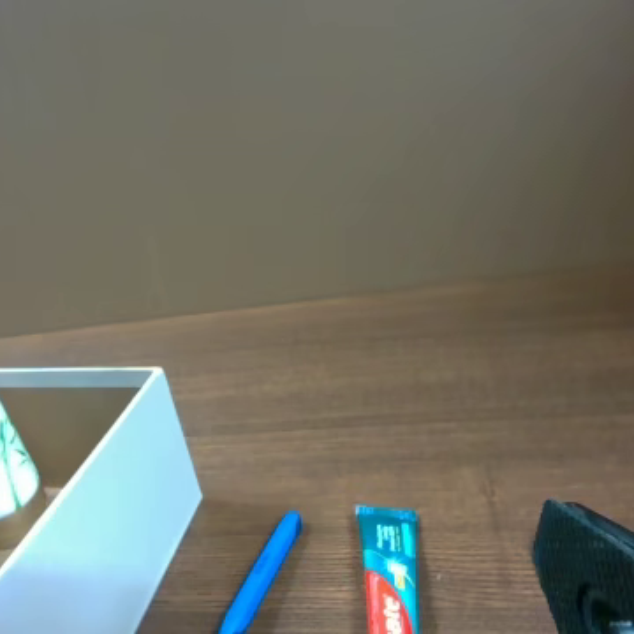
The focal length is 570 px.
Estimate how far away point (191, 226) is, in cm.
60.4
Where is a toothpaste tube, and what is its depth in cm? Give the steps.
Location: (390, 525)
Edge pixels: (364, 570), (415, 569)
Size in the image = sqrt((415 - 364)^2 + (570 - 569)^2) = 51 px
Actual size ≈ 2.6 cm
Distance = focal length * actual size / size in the image = 570 * 2.6 / 51 = 29.1 cm
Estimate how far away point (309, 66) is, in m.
0.52
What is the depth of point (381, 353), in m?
0.50
